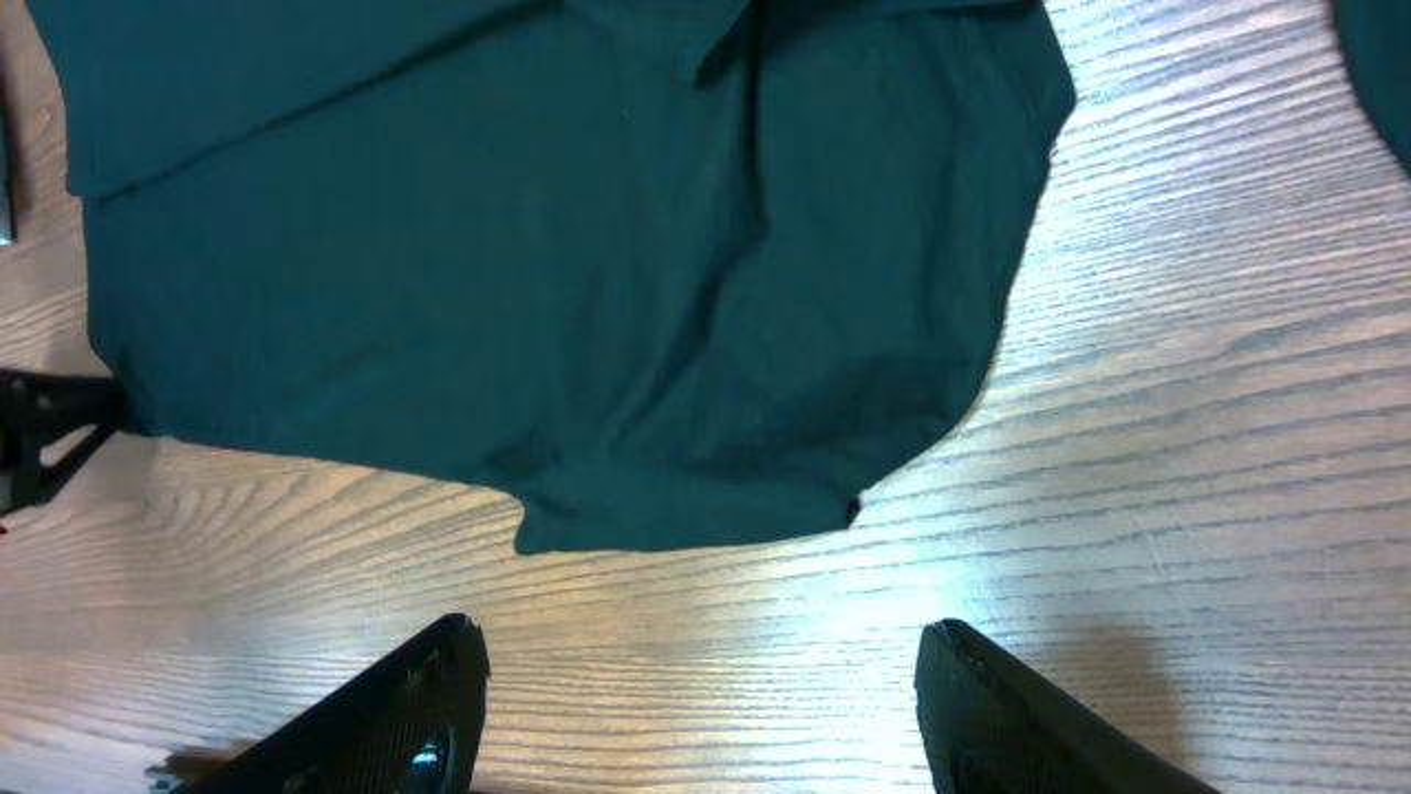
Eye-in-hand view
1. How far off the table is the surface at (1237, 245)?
0.000 m.
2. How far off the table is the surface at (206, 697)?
0.000 m.
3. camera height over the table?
0.292 m.
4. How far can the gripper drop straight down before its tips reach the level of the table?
0.212 m.
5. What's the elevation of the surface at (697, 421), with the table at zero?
0.020 m.
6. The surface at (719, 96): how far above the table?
0.018 m.
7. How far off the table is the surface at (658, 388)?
0.024 m.
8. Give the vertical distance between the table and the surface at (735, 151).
0.017 m.
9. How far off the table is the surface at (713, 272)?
0.018 m.
